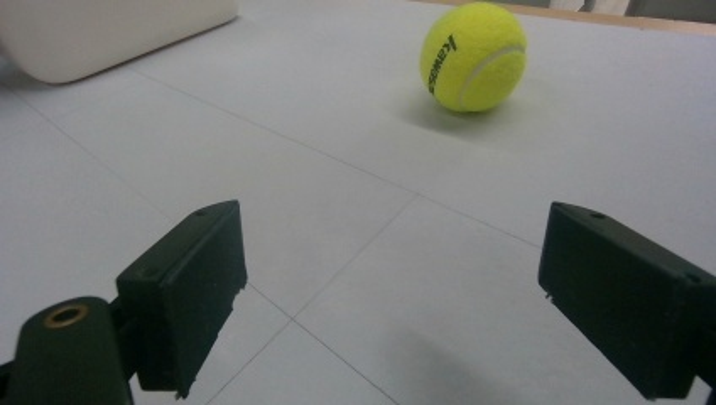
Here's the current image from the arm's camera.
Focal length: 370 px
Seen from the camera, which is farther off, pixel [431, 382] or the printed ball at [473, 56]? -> The printed ball at [473, 56], I'd say.
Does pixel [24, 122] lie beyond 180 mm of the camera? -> yes
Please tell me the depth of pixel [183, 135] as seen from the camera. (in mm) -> It's roughly 265 mm from the lens.
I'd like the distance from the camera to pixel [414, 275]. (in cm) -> It's 16.2 cm away.
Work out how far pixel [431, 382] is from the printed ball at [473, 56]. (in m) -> ~0.176 m
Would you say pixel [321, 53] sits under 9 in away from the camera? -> no
